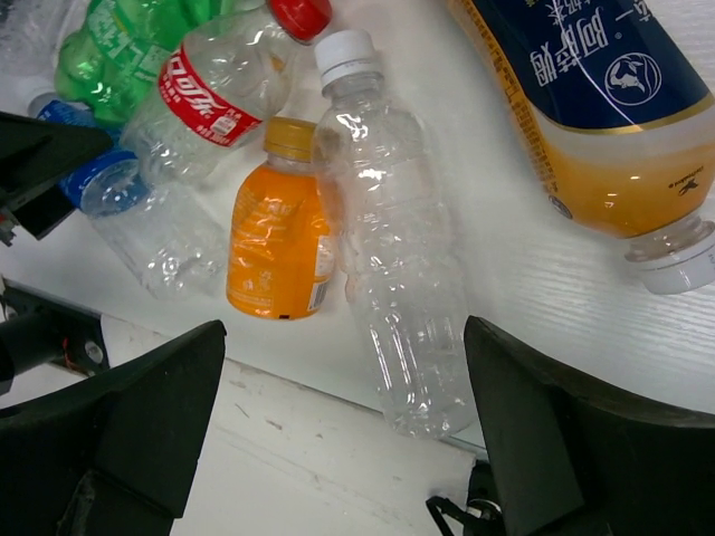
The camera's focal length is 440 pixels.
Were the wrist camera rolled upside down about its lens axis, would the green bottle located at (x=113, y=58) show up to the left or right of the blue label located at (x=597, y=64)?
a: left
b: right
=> b: right
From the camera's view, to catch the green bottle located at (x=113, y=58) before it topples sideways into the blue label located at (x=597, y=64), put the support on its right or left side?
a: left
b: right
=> b: right
